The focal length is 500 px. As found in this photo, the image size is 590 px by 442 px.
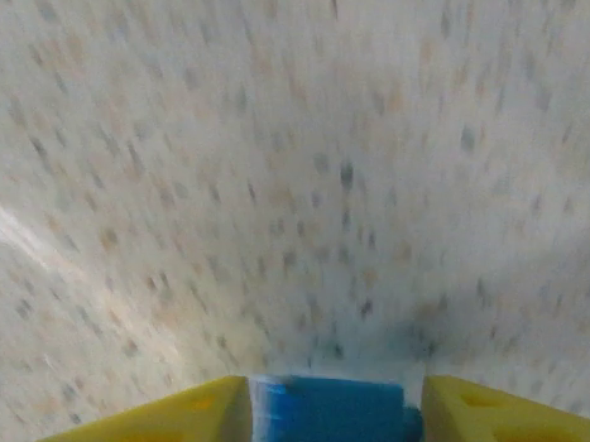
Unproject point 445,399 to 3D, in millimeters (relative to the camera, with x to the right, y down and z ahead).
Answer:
(24, 28, 76)

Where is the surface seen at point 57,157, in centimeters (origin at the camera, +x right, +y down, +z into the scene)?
(-4.9, -1.3, 10.4)

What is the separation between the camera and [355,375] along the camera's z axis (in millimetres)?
112

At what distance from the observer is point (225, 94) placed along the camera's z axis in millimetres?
101

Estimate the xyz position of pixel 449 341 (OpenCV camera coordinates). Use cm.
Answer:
(3.5, 2.7, 11.0)

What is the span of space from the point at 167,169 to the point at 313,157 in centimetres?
3.0

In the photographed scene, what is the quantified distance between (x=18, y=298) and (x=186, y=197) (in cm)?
4.3

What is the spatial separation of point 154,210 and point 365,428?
0.061m

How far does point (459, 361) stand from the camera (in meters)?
0.110

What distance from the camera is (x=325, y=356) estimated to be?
111 millimetres

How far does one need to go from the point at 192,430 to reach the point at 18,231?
0.063 meters

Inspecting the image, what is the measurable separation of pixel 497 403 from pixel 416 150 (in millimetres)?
51

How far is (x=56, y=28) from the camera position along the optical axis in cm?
10.0

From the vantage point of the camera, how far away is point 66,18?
0.099 meters

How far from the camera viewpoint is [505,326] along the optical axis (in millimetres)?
109

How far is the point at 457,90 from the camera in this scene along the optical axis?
100mm

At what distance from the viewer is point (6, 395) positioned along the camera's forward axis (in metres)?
0.114

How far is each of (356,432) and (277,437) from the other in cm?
1.5
